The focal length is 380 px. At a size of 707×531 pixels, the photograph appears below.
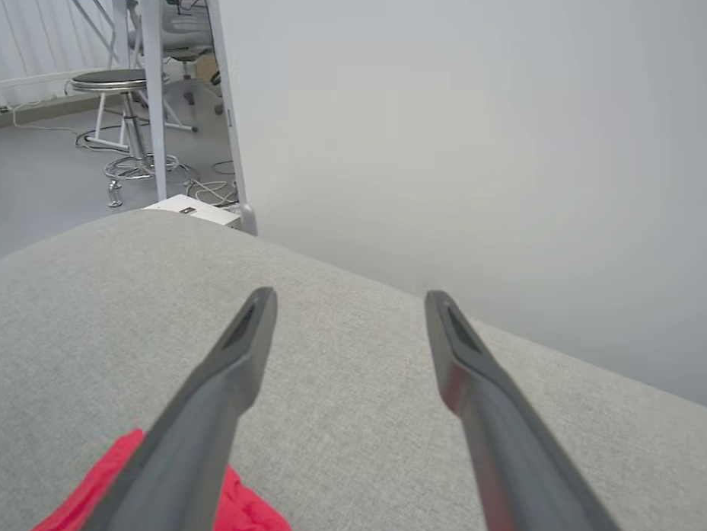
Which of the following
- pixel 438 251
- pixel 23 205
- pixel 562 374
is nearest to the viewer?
pixel 562 374

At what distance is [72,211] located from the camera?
154.2 cm

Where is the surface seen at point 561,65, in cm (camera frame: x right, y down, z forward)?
(22.9, -22.1, 41.7)

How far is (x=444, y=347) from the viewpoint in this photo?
90 millimetres

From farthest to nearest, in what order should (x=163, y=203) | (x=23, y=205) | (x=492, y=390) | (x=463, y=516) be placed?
(x=23, y=205)
(x=163, y=203)
(x=463, y=516)
(x=492, y=390)

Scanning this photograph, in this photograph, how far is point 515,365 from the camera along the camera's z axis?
362 mm

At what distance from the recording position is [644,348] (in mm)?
504

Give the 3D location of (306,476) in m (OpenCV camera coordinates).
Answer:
(-0.033, 0.145, 0.254)

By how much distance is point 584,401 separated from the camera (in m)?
0.330

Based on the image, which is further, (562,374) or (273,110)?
(273,110)

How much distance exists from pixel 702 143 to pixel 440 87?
0.291m

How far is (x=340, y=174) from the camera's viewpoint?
678 millimetres

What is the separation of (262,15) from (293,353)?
1.895ft

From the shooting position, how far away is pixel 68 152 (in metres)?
2.113

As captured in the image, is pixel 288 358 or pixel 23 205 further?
pixel 23 205

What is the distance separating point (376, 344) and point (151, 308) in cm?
24.2

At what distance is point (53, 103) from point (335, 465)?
3.530 meters

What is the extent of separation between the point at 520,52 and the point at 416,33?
0.443 ft

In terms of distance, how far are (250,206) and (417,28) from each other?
0.552 m

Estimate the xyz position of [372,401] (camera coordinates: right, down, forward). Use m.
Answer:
(0.015, 0.112, 0.306)

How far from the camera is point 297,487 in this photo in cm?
24.7

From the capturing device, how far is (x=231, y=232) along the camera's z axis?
57.0 centimetres
